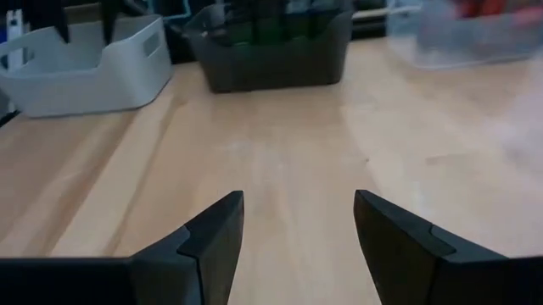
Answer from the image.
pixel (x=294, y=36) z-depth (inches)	12.3
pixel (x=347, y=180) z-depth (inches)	8.3
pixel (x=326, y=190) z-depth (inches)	8.1
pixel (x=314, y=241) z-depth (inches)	6.8
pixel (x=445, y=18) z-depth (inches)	12.1
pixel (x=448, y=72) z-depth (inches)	13.3
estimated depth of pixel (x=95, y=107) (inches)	13.5
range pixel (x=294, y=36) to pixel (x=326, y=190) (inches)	7.7
